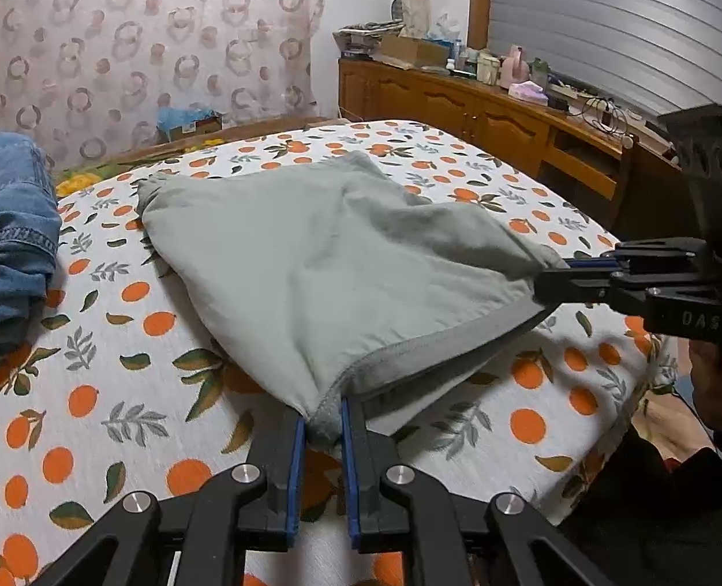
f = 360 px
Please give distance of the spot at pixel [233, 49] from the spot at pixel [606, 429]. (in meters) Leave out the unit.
2.28
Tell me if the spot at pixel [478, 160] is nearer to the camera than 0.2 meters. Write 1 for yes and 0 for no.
0
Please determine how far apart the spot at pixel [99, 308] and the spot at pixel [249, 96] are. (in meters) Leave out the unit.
2.11
